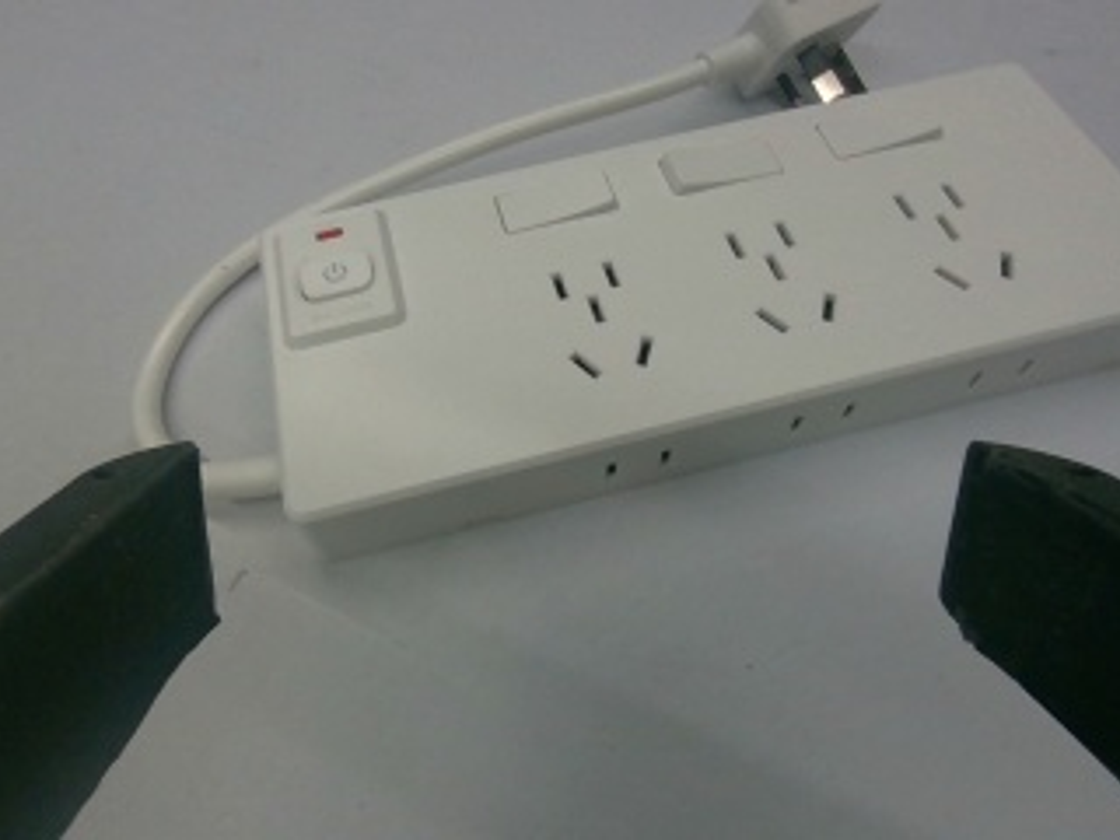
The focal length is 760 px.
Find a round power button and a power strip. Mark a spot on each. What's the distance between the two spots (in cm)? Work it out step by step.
Round power button: at (330, 278), depth: about 18.4 cm
Power strip: at (743, 316), depth: about 17.2 cm
Gap across the image: about 9.7 cm
Depth gap = 18.4 - 17.2 = 1.2 cm
Straight-line distance = sqrt(gap across the image^2 + depth gap^2) = sqrt(9.7^2 + 1.2^2) = 9.8 cm
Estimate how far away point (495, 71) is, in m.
0.26
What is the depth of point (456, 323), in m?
0.18
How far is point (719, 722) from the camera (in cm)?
15.3
